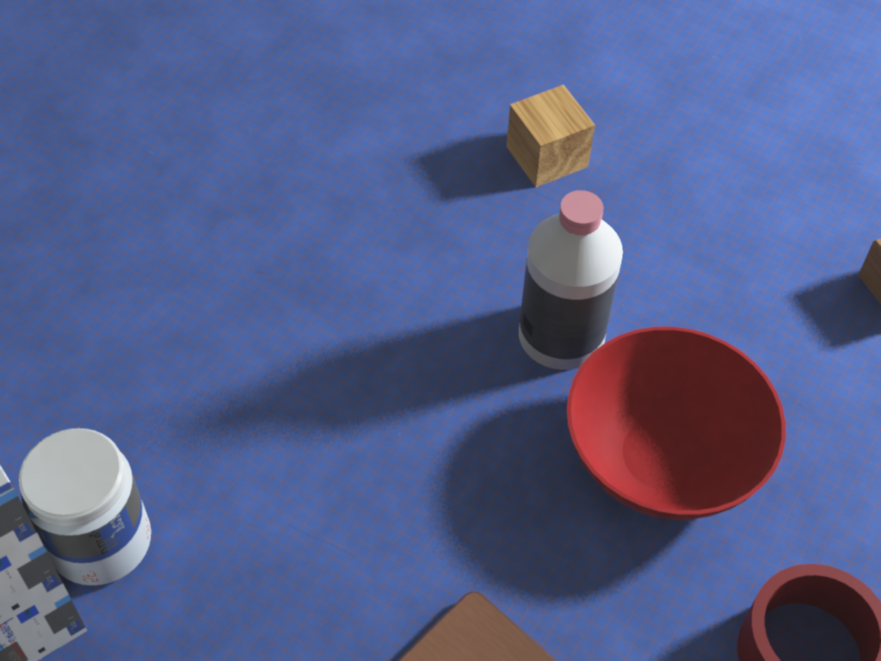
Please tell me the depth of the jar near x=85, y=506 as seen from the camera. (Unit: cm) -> ~86.6 cm
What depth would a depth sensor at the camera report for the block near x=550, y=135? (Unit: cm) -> ~112.6 cm
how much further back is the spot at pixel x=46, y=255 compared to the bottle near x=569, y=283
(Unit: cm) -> ~14.6 cm
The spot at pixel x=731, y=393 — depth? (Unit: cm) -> ~101.3 cm
